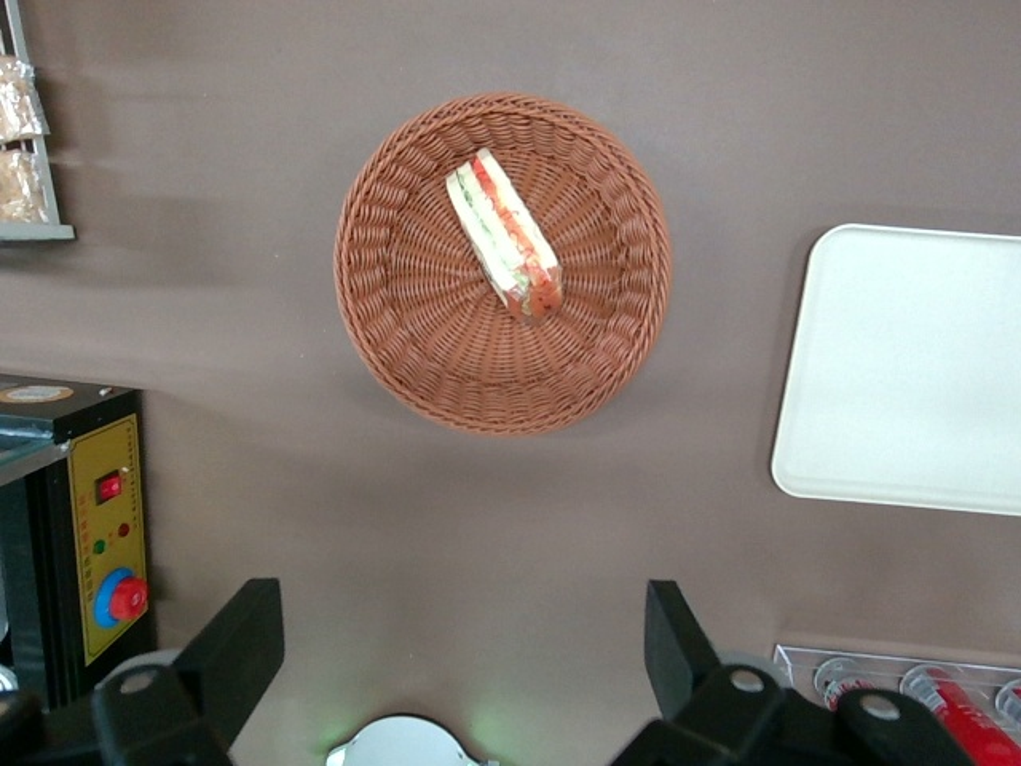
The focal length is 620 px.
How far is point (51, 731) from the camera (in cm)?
10.0
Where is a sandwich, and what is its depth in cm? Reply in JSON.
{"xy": [503, 233], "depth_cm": 47.9}
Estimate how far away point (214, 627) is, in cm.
12.3
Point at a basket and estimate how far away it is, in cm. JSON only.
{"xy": [415, 305], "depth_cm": 58.8}
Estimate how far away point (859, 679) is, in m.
0.653
